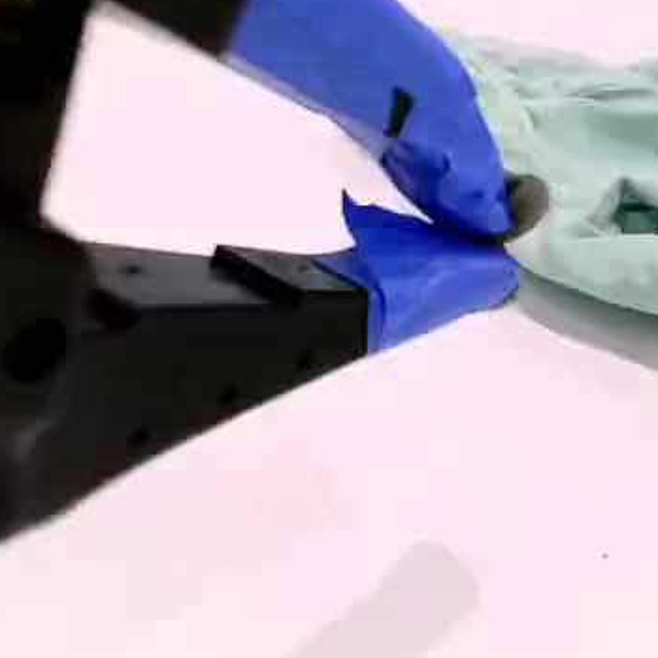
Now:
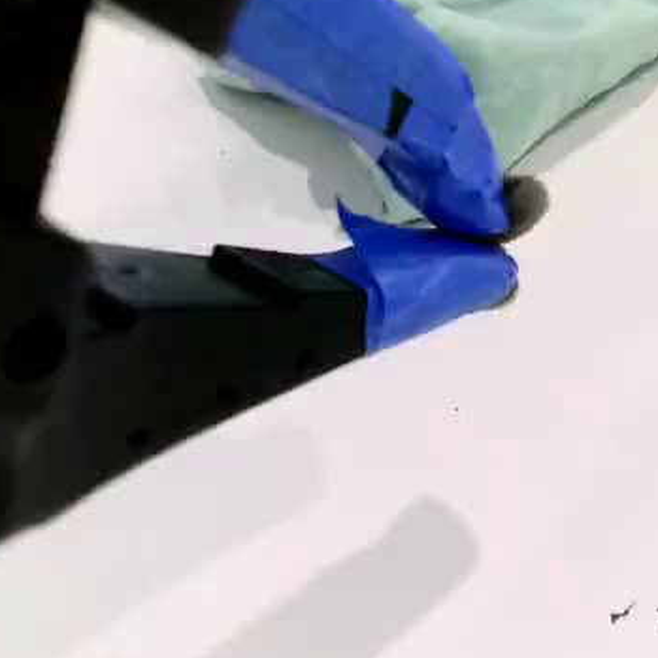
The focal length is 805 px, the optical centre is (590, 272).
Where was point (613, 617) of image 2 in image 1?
out of view
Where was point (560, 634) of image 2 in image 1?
out of view
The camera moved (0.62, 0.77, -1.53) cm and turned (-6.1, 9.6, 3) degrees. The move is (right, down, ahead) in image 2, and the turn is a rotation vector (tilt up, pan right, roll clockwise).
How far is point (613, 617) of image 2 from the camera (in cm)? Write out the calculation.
In image 1: out of view, so can't triangulate
Depth ~ 12.8 cm
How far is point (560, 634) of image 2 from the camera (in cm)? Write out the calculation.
In image 1: out of view, so can't triangulate
Depth ~ 12.5 cm
